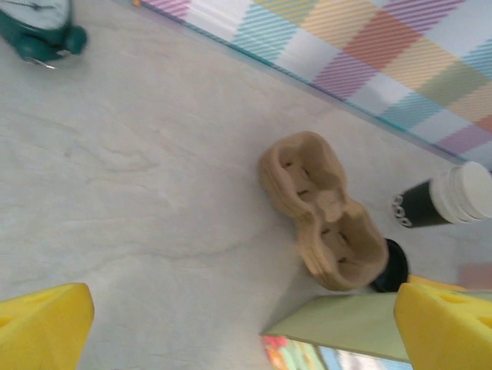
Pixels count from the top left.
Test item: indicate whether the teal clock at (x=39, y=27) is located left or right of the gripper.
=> Left
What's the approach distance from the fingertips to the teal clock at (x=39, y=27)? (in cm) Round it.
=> 32 centimeters
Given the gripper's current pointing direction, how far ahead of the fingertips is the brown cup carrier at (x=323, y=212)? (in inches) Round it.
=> 10 inches
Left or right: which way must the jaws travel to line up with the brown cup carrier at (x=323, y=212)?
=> Right
